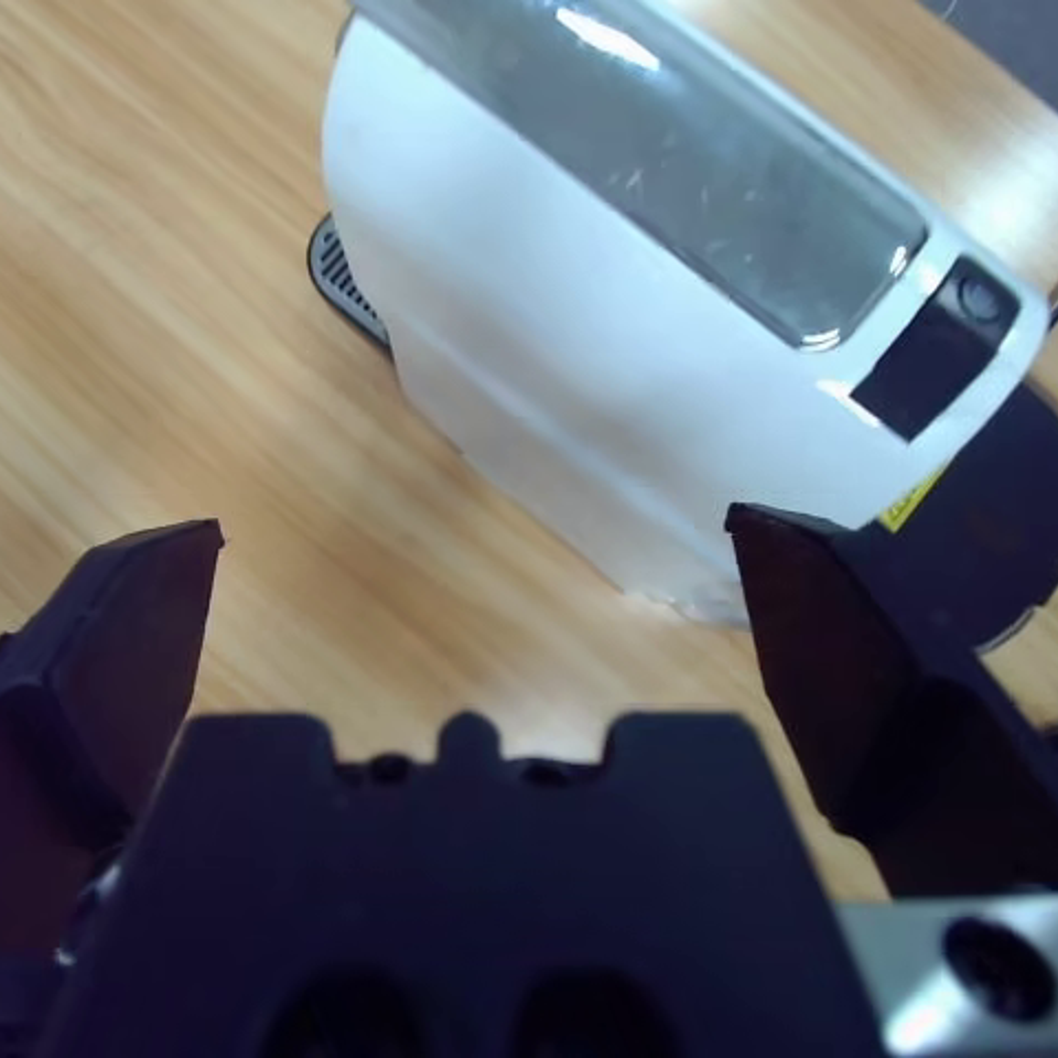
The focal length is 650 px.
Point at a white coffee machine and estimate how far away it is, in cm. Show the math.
Position in the image: (627, 333)
Edge pixels: (340, 47), (901, 496)
Apparent size = sqrt((901 - 340)**2 + (496 - 47)**2) = 719 px
Real size ~ 18.7 cm
Distance from the camera = focal length * real size / apparent size = 650 * 18.7 / 719 = 16.9 cm
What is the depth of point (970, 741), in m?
0.073
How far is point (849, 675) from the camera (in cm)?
9.0
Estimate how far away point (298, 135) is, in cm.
39.2
